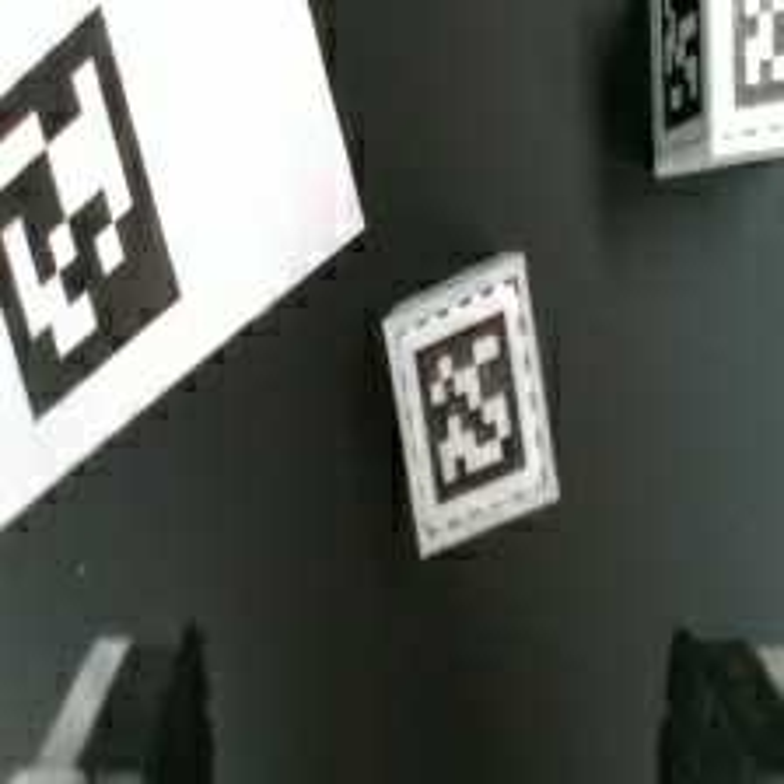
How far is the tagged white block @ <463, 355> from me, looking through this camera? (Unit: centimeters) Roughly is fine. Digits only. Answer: 12
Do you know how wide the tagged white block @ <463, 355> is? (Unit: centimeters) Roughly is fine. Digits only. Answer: 3
